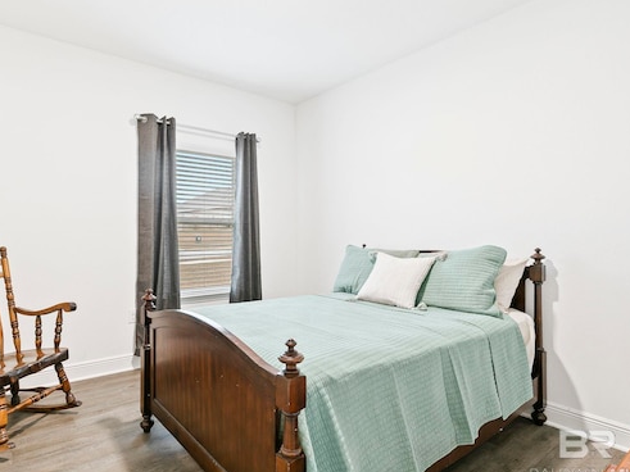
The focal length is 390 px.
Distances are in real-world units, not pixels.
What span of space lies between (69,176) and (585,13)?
3609mm

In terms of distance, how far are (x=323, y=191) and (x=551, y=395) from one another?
2520 millimetres

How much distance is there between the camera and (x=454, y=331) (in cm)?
200

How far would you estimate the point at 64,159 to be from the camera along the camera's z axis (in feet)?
9.50

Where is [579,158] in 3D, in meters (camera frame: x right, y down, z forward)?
(1.54, -0.46, 2.49)

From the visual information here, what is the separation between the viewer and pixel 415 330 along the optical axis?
197 centimetres

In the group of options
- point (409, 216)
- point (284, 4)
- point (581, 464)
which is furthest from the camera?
point (409, 216)

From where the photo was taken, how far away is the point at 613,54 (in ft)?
7.80

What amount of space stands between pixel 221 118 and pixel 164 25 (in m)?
1.15

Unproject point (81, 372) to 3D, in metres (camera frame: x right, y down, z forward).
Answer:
(-1.85, 1.08, 2.94)

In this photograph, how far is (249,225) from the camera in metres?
3.89

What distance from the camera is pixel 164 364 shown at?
2.07 meters

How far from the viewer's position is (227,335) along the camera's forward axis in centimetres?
150

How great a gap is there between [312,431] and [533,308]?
6.59 feet

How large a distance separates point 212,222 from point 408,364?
2.69 metres

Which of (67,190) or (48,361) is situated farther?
(67,190)

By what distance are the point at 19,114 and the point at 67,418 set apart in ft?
7.08

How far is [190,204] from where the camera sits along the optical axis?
367 centimetres

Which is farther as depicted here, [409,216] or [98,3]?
[409,216]

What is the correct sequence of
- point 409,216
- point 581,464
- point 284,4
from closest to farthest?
point 581,464 → point 284,4 → point 409,216

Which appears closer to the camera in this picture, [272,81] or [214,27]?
[214,27]

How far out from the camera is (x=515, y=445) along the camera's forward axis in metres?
2.26

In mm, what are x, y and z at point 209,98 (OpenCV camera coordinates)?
(-1028, -1333, 3741)
